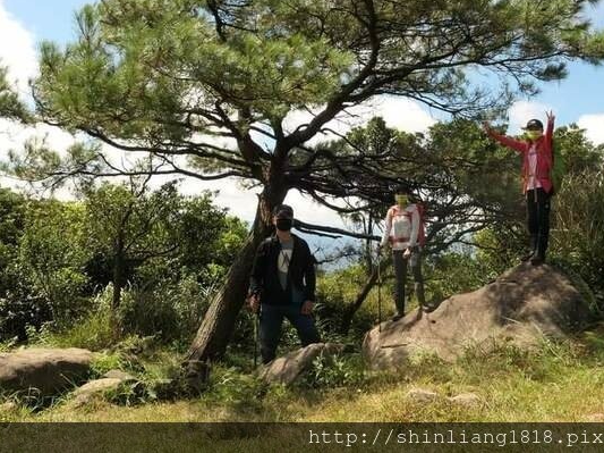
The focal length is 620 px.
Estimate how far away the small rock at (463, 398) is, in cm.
446.9
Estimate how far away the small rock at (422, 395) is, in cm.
452.7
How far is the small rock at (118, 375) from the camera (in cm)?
633.8
